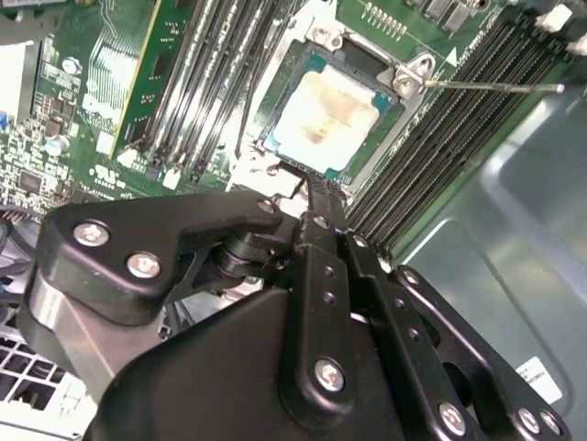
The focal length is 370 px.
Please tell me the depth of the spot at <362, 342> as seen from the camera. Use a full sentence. The camera is separated from the spot at <362, 342> by 85 mm.
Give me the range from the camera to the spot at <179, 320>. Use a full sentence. The depth of the spot at <179, 320> is 220 mm.
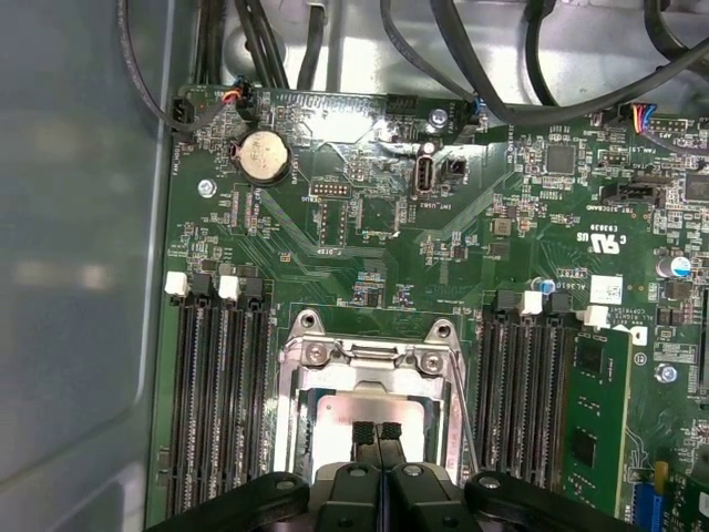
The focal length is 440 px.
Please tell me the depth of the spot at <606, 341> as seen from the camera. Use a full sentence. The camera is separated from the spot at <606, 341> by 155 mm.
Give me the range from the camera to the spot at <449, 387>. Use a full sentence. The depth of the spot at <449, 387> is 177 mm.
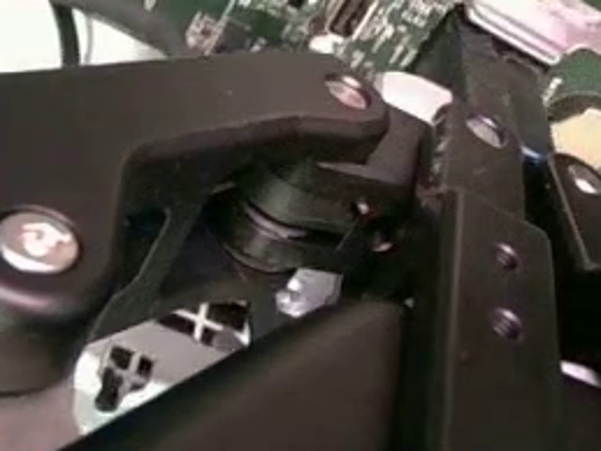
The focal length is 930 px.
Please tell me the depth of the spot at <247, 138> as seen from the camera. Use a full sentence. The camera is separated from the spot at <247, 138> by 99 mm.
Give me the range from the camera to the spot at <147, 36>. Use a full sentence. The depth of the spot at <147, 36> is 194 mm.
